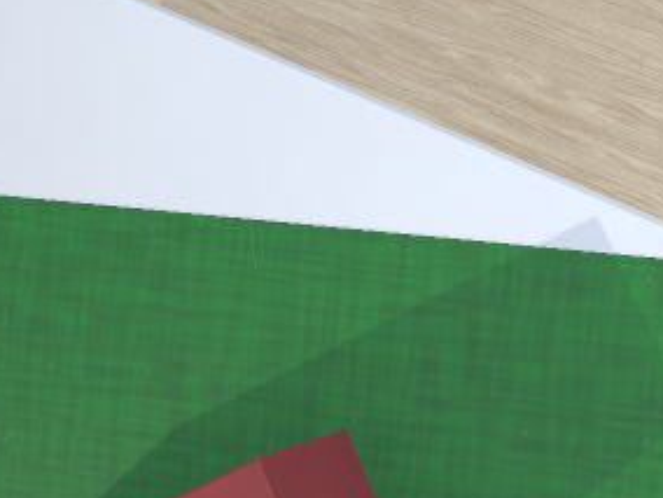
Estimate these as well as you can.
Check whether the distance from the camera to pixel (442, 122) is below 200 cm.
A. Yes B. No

A

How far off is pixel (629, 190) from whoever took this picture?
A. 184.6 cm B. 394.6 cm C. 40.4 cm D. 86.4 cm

D

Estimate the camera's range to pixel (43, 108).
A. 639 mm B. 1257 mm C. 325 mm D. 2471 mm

C

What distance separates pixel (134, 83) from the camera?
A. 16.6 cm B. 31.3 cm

B

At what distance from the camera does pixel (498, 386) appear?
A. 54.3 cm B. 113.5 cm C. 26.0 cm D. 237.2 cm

C

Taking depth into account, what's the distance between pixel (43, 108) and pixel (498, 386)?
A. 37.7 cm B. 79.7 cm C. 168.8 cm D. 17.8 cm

D

